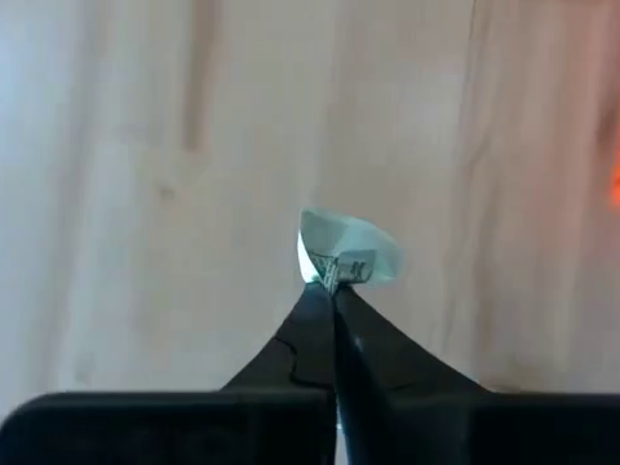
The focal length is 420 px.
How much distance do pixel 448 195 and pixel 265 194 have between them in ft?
0.219

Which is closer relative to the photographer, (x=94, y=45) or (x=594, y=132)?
(x=594, y=132)

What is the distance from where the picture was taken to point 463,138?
15.2cm

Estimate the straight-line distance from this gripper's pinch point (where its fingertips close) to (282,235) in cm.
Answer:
5.3

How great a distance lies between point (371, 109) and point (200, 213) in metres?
0.075

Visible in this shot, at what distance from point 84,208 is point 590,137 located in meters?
0.190

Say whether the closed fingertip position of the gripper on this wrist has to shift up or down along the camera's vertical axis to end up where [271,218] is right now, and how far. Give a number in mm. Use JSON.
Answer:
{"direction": "up", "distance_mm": 25}

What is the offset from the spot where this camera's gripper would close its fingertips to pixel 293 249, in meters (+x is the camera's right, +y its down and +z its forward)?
(-0.013, -0.014, 0.046)

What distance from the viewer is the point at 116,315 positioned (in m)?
0.162

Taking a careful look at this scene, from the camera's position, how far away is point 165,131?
163 mm

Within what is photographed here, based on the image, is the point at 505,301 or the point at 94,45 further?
the point at 94,45

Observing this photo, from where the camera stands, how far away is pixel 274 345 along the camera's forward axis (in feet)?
0.236

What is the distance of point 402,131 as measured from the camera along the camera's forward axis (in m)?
0.154

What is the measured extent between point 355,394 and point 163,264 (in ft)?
0.348

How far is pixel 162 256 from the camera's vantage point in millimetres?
161

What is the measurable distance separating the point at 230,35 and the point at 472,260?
4.89 inches

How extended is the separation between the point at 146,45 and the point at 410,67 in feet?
0.340

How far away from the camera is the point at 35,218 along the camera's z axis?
0.167 meters

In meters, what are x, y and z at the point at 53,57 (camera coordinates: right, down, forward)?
(-0.106, -0.073, 0.169)

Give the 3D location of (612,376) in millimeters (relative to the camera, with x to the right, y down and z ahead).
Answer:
(102, 49, 143)

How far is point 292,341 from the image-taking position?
0.074 metres

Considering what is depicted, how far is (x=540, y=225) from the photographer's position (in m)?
0.148

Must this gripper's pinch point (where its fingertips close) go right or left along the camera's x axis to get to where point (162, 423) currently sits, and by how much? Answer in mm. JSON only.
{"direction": "left", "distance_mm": 19}

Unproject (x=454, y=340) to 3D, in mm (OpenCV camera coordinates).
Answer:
(51, 38, 149)
